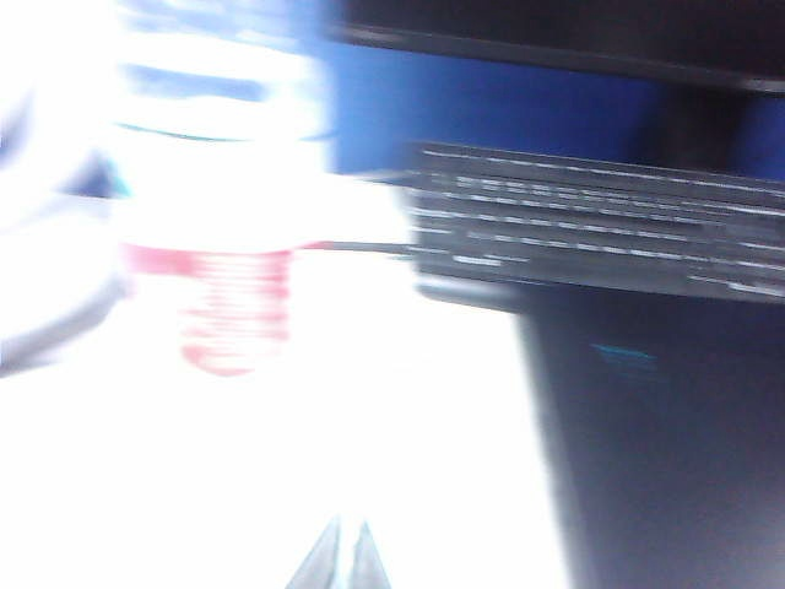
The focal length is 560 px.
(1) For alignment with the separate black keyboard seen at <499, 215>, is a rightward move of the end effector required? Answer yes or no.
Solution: Yes.
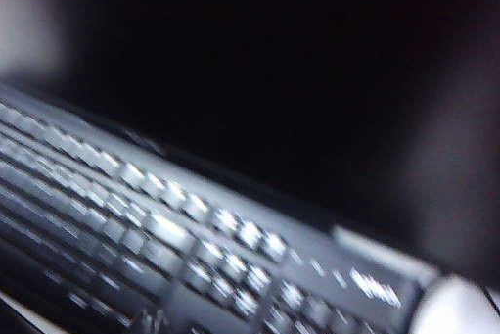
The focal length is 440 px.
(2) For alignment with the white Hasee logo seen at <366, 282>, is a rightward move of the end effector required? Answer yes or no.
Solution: Yes.
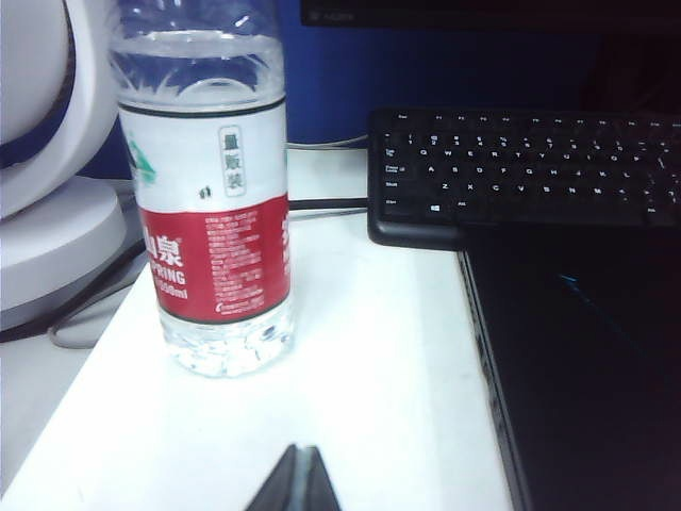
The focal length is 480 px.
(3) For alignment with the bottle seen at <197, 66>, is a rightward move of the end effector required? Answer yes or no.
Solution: No.
